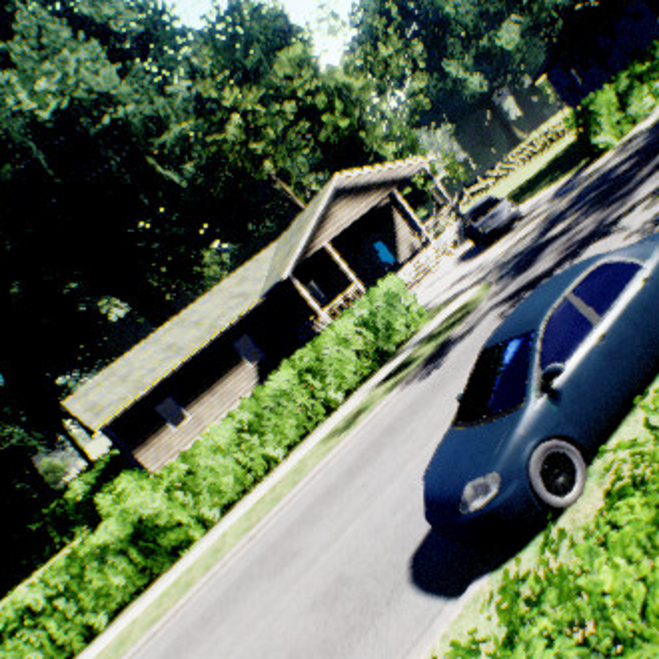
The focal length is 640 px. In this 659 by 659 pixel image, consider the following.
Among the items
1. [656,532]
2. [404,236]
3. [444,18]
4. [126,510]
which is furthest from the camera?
[444,18]

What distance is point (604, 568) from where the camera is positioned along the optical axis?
2563 mm

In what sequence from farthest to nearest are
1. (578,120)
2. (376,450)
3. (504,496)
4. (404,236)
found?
(404,236), (578,120), (376,450), (504,496)

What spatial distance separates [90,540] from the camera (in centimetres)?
1693

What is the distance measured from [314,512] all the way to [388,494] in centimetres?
259

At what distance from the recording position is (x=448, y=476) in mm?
6919

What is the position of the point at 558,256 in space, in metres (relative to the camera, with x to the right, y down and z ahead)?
(6.10, -1.91, 16.49)

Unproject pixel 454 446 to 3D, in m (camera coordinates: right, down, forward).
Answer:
(1.49, 1.39, 7.31)

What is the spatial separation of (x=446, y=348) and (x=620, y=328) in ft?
32.0

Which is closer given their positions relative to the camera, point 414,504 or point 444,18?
point 414,504

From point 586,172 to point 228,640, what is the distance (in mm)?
22544

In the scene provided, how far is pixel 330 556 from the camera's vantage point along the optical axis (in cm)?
1017

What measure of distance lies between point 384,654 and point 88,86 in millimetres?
46881

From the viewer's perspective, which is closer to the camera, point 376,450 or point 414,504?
point 414,504

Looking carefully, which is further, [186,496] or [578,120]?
[578,120]

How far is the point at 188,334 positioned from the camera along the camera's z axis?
34.9 meters

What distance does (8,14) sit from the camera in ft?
174

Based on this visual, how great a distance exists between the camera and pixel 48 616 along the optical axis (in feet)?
53.2

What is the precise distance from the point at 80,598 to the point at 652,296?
603 inches

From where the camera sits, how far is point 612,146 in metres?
26.5

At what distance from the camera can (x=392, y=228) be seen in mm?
38956

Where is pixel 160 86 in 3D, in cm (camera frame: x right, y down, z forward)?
(-1322, -1938, 5553)

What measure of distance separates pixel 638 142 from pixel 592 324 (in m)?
18.8
